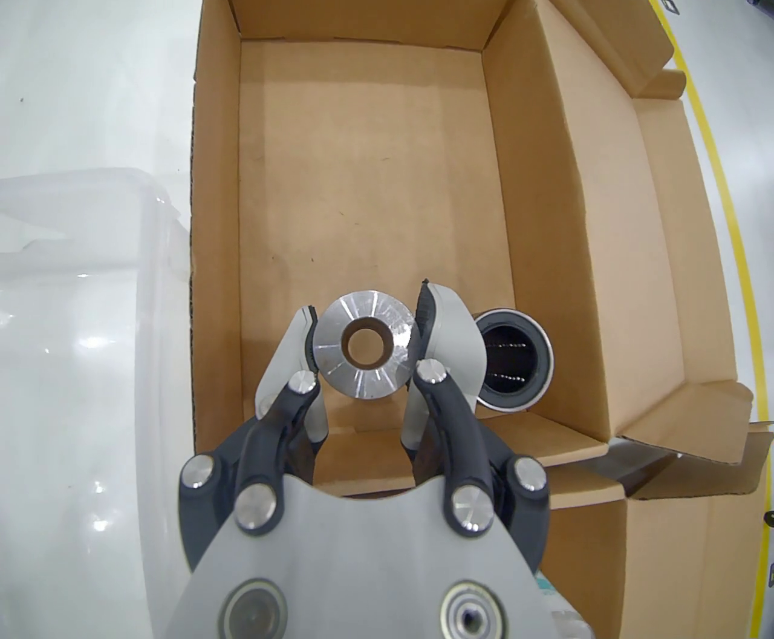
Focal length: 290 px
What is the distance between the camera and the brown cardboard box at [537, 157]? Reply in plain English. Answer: I'd estimate 19.2cm.
